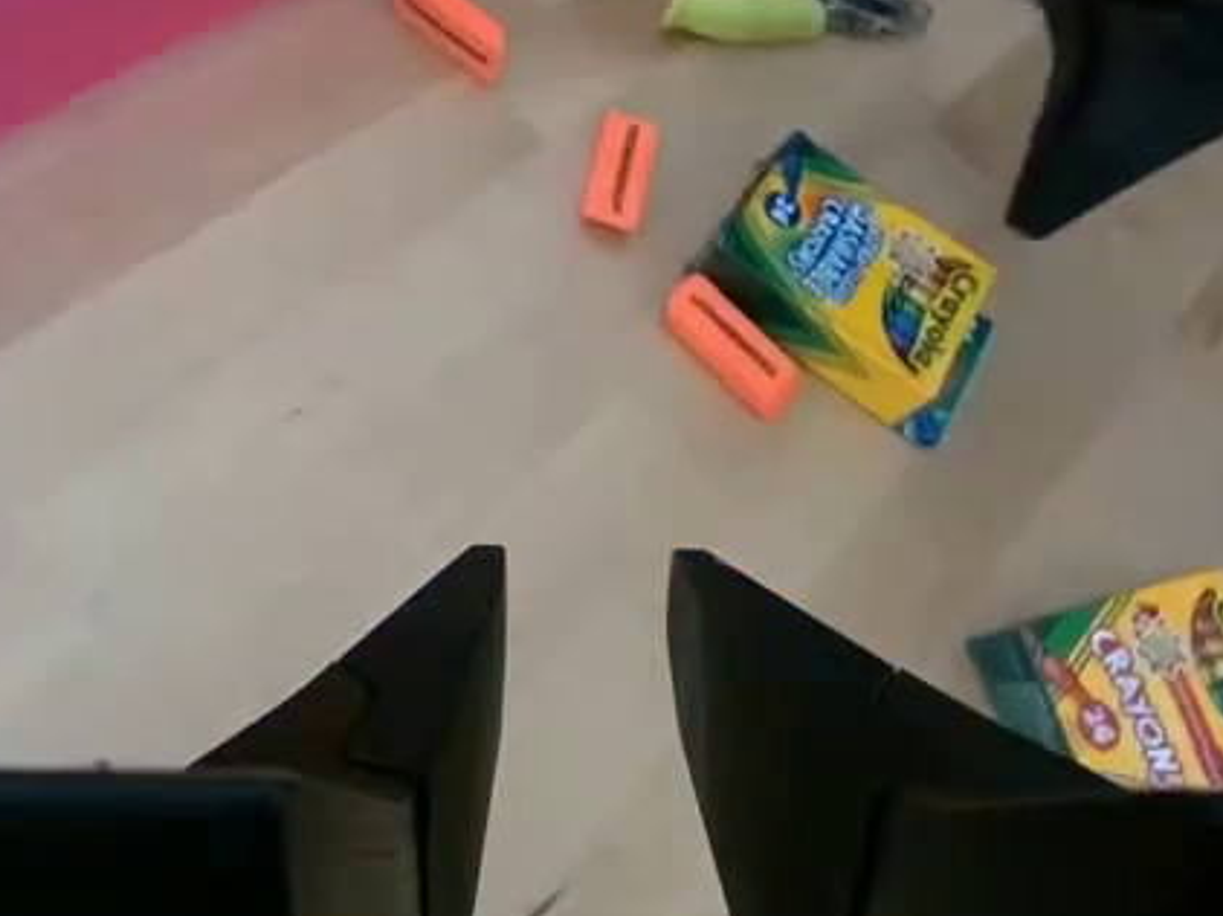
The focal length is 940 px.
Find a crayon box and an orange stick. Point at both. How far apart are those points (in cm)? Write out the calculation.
Crayon box: at (850, 279), depth ≈ 34.4 cm
Orange stick: at (708, 326), depth ≈ 35.0 cm
Offset in the image plane ≈ 5.4 cm
Depth offset = 35.0 - 34.4 = 0.6 cm
Total distance = sqrt(offset in the image plane^2 + depth offset^2) = sqrt(5.4^2 + 0.6^2) = 5.4 cm
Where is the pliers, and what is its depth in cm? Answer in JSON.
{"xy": [818, 4], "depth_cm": 41.4}
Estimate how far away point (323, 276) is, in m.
0.33
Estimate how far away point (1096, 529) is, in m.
0.37
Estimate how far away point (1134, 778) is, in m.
0.30
